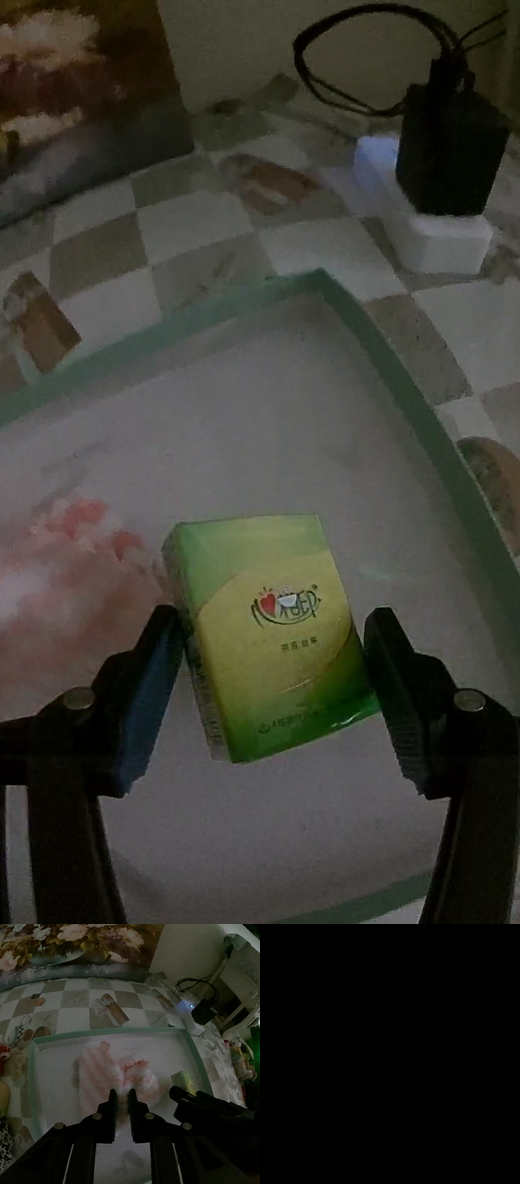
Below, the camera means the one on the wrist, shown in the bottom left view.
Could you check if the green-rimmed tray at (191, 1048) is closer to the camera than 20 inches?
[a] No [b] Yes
[b] Yes
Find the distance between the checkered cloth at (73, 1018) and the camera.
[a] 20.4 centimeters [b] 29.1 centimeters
[a] 20.4 centimeters
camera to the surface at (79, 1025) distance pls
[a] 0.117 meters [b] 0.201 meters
[b] 0.201 meters
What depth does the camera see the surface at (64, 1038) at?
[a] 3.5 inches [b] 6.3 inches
[b] 6.3 inches
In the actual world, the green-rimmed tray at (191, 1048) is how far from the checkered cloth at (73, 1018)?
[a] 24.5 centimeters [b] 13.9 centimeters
[a] 24.5 centimeters
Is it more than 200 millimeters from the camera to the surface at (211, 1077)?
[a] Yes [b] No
[a] Yes
